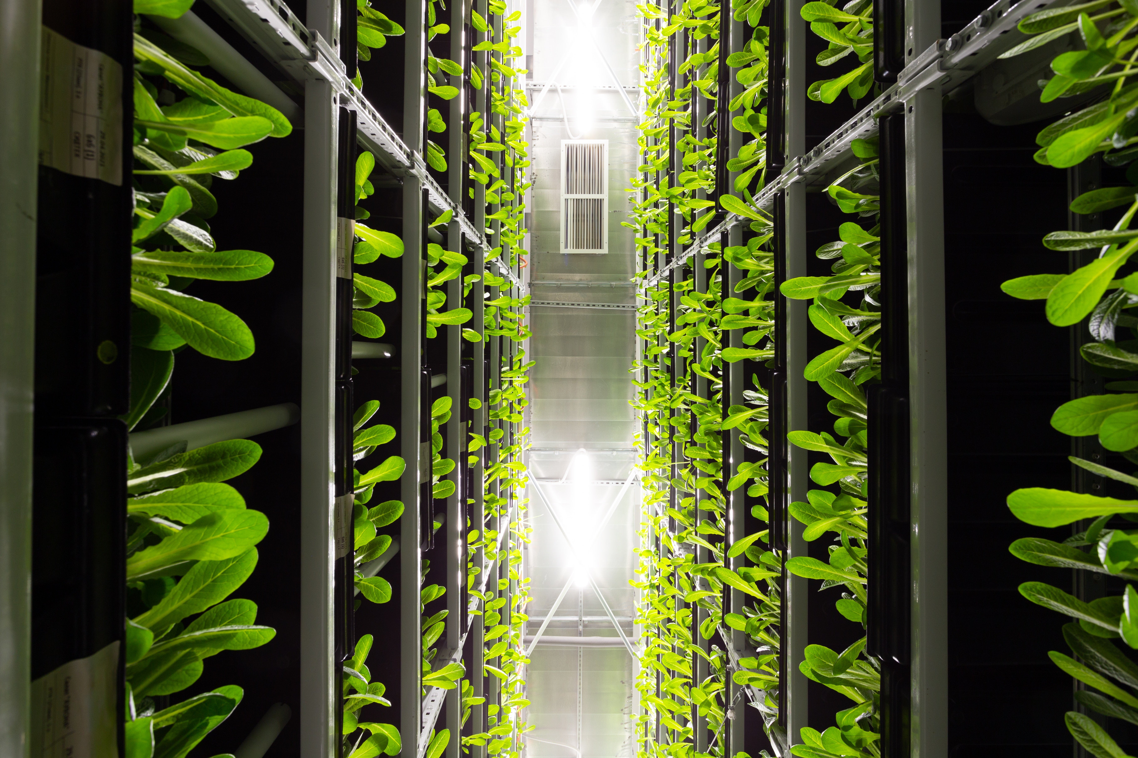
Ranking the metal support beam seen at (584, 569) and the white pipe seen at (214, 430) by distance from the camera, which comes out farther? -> The metal support beam
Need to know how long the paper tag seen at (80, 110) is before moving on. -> 6.3 in
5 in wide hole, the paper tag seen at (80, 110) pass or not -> Yes
